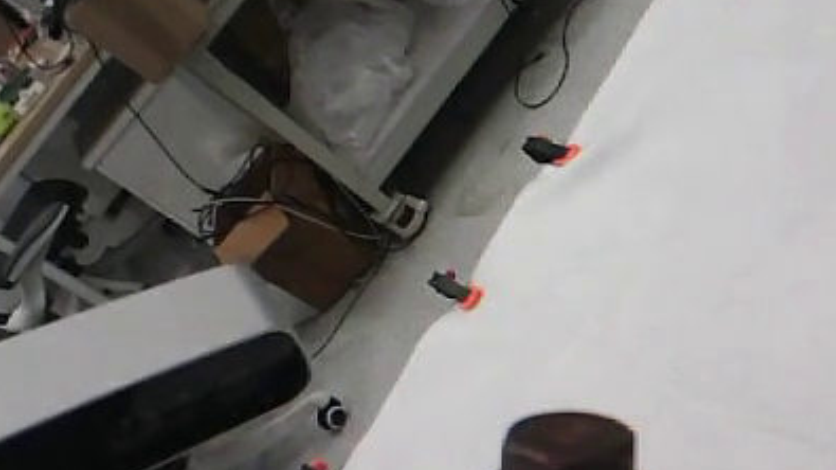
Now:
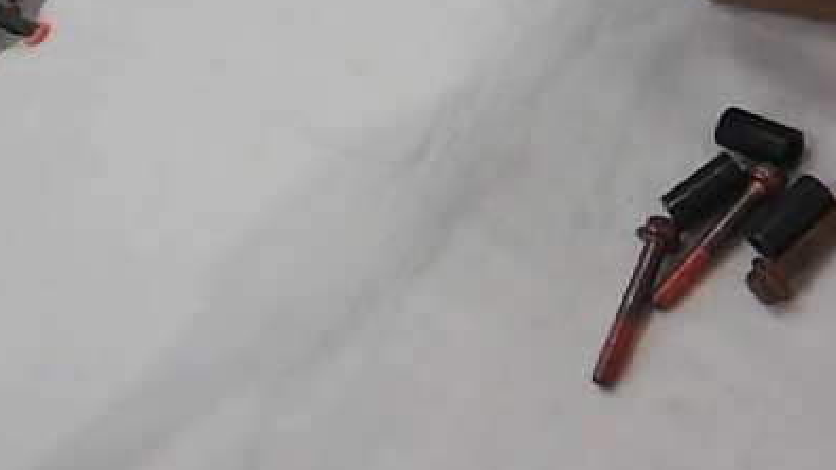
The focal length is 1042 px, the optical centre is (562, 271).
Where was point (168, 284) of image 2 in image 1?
out of view
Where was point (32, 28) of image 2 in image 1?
[465, 293]
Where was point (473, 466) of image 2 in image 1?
out of view
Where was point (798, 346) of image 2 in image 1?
out of view
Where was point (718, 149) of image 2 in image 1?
out of view
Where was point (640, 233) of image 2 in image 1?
out of view
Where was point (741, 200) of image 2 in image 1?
out of view
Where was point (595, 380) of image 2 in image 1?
out of view
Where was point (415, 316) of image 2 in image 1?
out of view
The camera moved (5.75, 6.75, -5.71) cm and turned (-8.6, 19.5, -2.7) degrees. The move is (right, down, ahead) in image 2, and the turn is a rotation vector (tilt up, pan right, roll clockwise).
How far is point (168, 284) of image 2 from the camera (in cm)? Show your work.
In image 1: out of view, so can't triangulate
Depth ~ 55.1 cm
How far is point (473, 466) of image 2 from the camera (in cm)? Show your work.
In image 1: out of view, so can't triangulate
Depth ~ 42.0 cm
